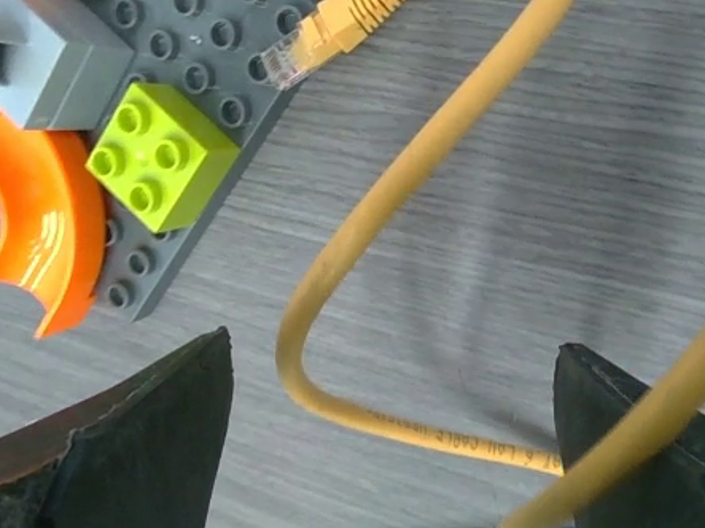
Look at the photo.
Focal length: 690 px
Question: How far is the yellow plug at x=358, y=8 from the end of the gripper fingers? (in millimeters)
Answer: ~100 millimetres.

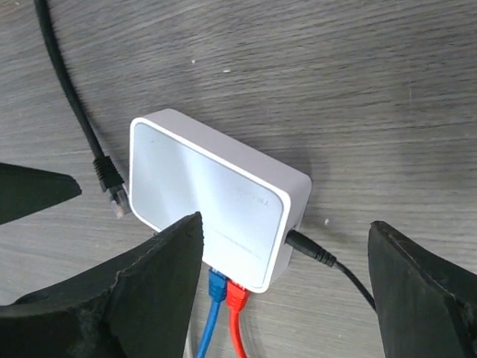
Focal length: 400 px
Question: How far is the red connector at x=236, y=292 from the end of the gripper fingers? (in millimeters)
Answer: ~104 millimetres.

